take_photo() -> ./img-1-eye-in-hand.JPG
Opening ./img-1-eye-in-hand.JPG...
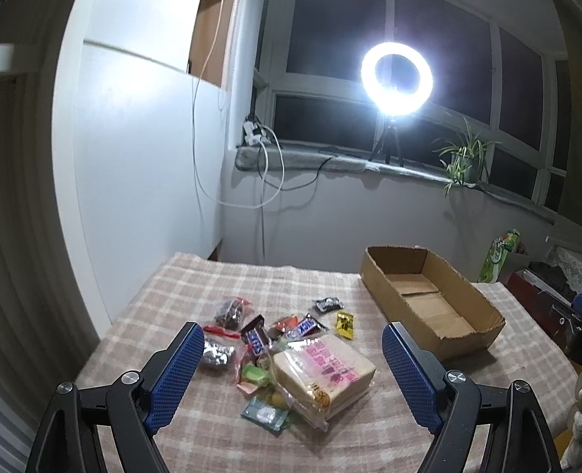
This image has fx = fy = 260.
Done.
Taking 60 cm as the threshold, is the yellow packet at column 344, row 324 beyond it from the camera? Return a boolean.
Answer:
false
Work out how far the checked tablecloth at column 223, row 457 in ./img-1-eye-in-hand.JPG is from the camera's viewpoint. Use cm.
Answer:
16
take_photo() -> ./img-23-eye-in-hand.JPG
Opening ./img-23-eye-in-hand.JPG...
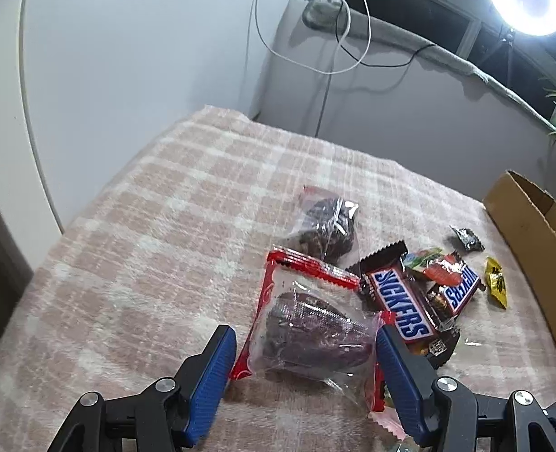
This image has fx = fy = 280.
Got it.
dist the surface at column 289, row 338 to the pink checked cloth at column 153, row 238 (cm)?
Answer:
11
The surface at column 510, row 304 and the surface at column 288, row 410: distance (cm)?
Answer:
22
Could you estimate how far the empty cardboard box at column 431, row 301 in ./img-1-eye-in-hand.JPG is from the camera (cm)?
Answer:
41
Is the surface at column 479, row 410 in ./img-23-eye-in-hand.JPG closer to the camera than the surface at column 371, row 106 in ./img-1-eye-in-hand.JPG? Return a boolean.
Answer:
true
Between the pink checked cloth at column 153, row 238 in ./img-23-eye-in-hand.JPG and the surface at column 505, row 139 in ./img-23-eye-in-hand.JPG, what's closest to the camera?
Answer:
pink checked cloth at column 153, row 238 in ./img-23-eye-in-hand.JPG
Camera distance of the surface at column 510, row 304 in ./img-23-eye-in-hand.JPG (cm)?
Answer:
17
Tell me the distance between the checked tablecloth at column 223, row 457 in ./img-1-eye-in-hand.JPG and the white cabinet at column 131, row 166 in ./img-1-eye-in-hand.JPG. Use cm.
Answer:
40
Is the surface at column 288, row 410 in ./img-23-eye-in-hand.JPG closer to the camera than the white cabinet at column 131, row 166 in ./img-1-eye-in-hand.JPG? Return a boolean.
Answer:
true
